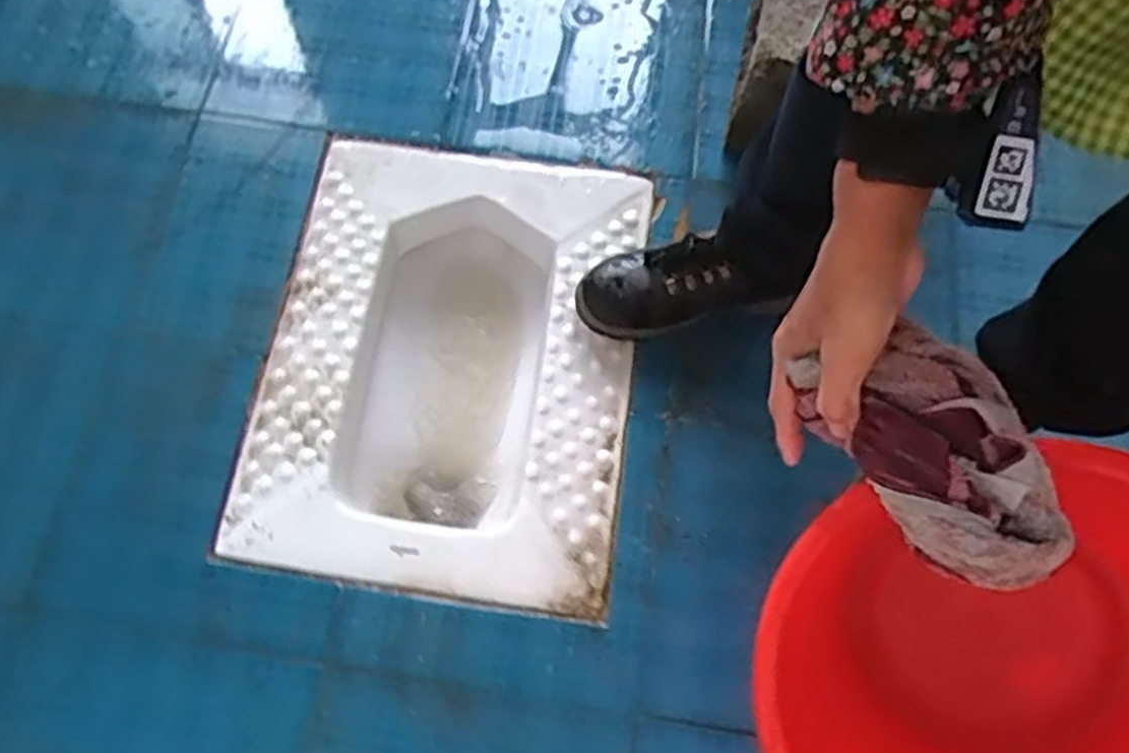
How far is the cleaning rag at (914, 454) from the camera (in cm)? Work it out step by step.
Edge pixels: (816, 355), (1020, 588)
Actual size ≈ 16.2 cm
Size in the image = √((1020 - 816)² + (588 - 355)²) = 310 px
Focal length ≈ 820 px
Depth = focal length · actual size / size in the image = 820 · 16.2 / 310 = 42.9 cm
